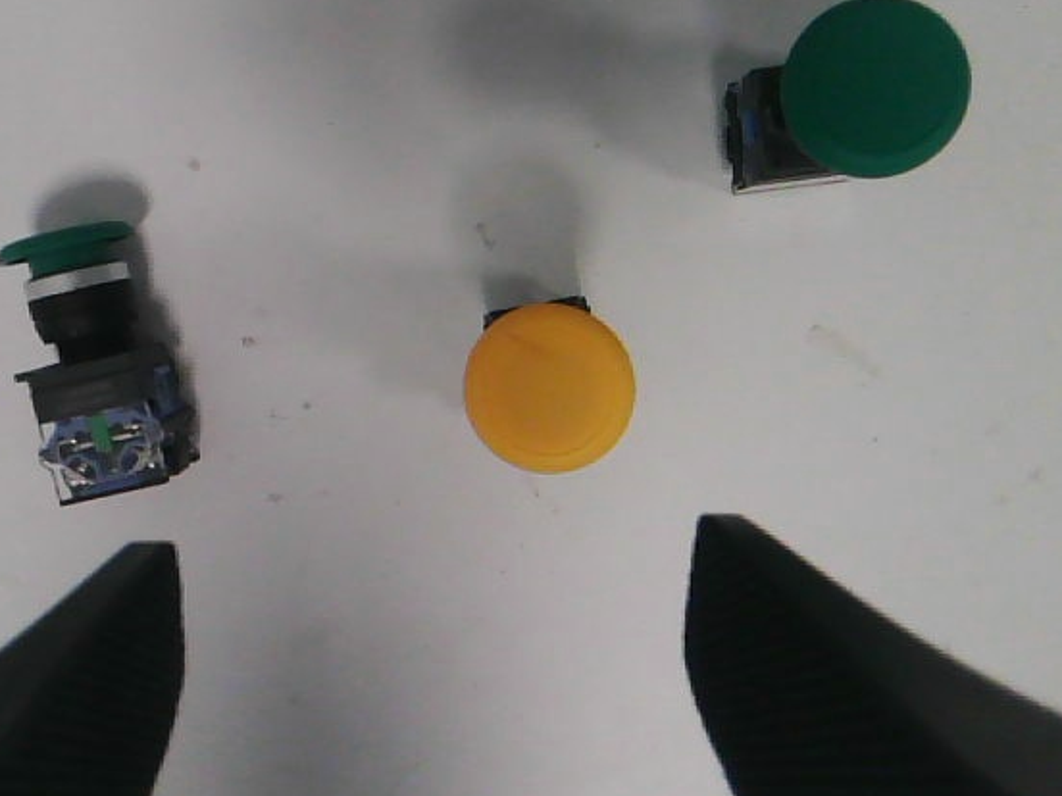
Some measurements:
Input: Were the green-capped button near column 878, row 70 swapped with the yellow button near column 549, row 372, would the green-capped button near column 878, row 70 move toward the left side of the frame?
Output: yes
Input: Consider two statements: the green-capped button near column 878, row 70 is to the right of the yellow button near column 549, row 372, and the green-capped button near column 878, row 70 is to the left of the yellow button near column 549, row 372. Which statement holds, the first claim or the second claim?
Output: the first claim
